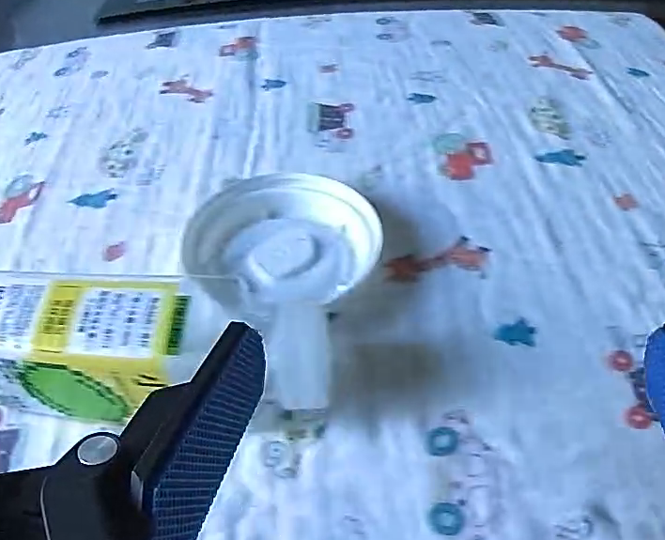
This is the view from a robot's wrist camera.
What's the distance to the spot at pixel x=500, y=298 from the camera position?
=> Around 26.3 cm.
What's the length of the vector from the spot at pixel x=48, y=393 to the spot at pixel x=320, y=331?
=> Around 11.8 cm.
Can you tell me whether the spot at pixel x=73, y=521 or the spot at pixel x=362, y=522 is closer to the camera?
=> The spot at pixel x=73, y=521.
